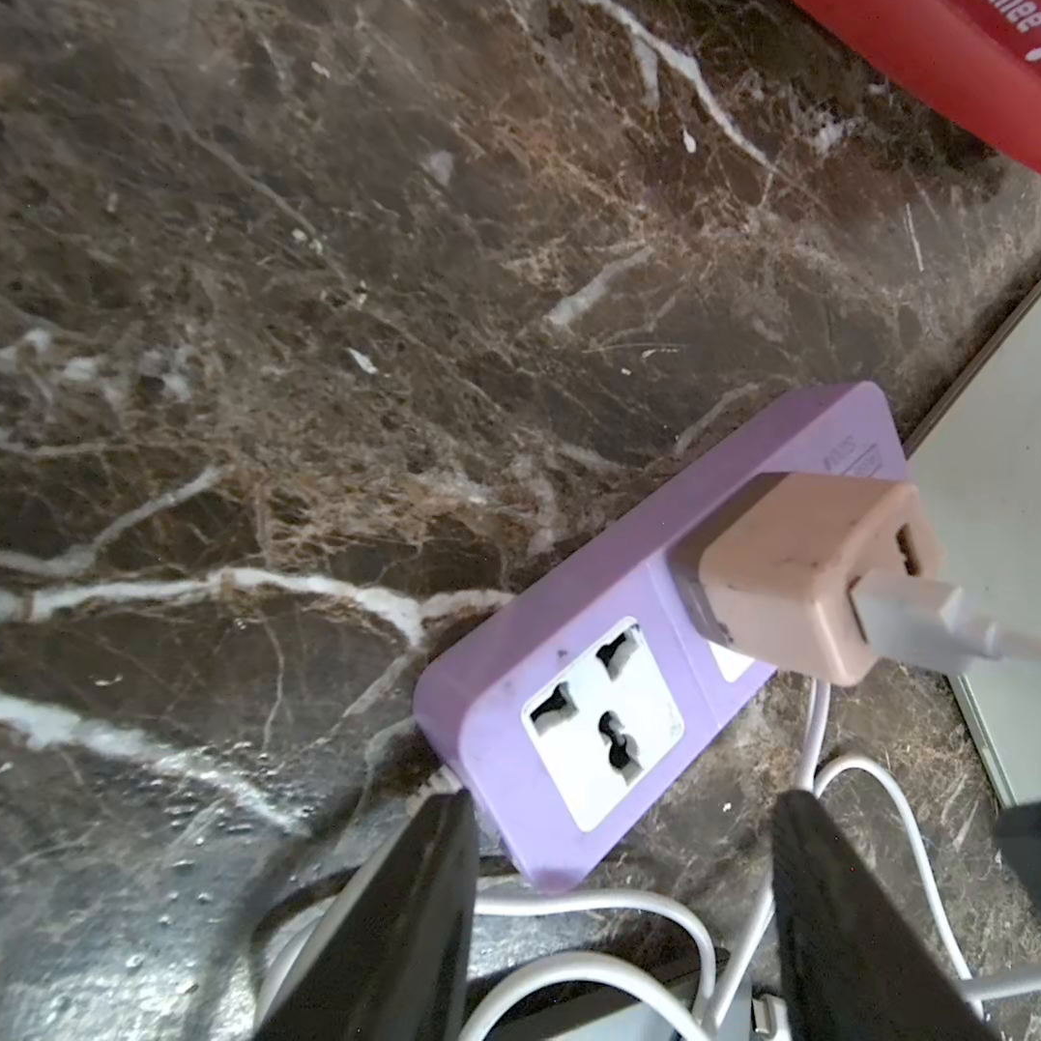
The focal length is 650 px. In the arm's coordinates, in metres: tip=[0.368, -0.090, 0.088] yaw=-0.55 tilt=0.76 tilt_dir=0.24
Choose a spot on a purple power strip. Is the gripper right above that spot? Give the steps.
Purple power strip: pixel (822, 430)
Going straight down, the gripper lands at: (489, 731)
Gap right in the picture ≈ 0.099 m
Gap up in the picture ≈ 0.063 m
Picture right, in the arm's axes = (cos(yaw), sin(yaw)) = (cos(-0.55), sin(-0.55)) = (0.853, -0.523)
Picture up, in the arm's axes = (-sin(yaw), cos(yaw)) = (0.523, 0.853)
Move = gap right * picture right + gap up * picture up = 0.099 * (0.853, -0.523) + 0.063 * (0.523, 0.853) = (0.117, 0.002) m
Goal = tip + move = (0.368, -0.090) + (0.117, 0.002) = (0.485, -0.088) m
Length of the move = sqrt(0.117^2 + 0.002^2) = 0.117 m
Lined up (within 0.02 m)? 0.117 >= 0.02, so no
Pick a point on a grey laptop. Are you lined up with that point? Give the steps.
Grey laptop: pixel (1034, 467)
Going straight down, the gripper lands at: (489, 731)
Gap right in the picture ≈ 0.264 m
Gap up in the picture ≈ 0.057 m
Picture right, in the arm's axes = (cos(yaw), sin(yaw)) = (cos(-0.55), sin(-0.55)) = (0.853, -0.523)
Picture up, in the arm's axes = (-sin(yaw), cos(yaw)) = (0.523, 0.853)
Move = gap right * picture right + gap up * picture up = 0.264 * (0.853, -0.523) + 0.057 * (0.523, 0.853) = (0.255, -0.089) m
Goal = tip + move = (0.368, -0.090) + (0.255, -0.089) = (0.623, -0.179) m
Length of the move = sqrt(0.255^2 + (-0.089)^2) = 0.270 m
Lined up (within 0.02 m)? 0.270 >= 0.02, so no
